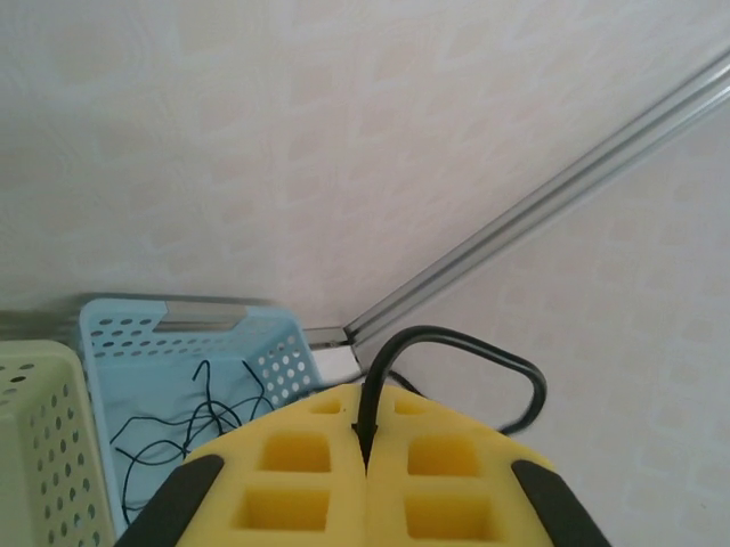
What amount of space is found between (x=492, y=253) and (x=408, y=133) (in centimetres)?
32.3

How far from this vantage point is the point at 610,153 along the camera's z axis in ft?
1.657

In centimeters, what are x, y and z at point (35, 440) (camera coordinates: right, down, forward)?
(-20.9, 10.7, 28.1)

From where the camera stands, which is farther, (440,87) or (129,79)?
(440,87)

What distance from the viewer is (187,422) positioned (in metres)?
0.391

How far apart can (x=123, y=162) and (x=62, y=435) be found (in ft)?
0.571

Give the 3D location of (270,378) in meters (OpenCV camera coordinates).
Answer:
(-0.096, 0.111, 0.463)

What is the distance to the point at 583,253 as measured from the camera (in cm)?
54.1

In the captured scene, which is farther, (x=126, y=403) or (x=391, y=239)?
(x=391, y=239)

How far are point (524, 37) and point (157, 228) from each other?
25.9cm

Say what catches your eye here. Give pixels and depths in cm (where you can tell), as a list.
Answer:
- blue basket (280, 359): 46.0 cm
- black cable (456, 339)

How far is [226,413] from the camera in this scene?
16.67 inches

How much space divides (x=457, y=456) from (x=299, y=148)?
234 mm

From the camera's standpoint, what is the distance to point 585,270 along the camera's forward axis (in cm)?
53.9

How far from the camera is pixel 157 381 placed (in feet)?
1.273

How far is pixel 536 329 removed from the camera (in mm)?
571

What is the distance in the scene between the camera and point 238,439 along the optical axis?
0.070 metres

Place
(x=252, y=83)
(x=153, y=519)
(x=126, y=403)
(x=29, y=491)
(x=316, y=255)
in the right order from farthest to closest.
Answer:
(x=316, y=255) > (x=126, y=403) > (x=29, y=491) > (x=252, y=83) > (x=153, y=519)
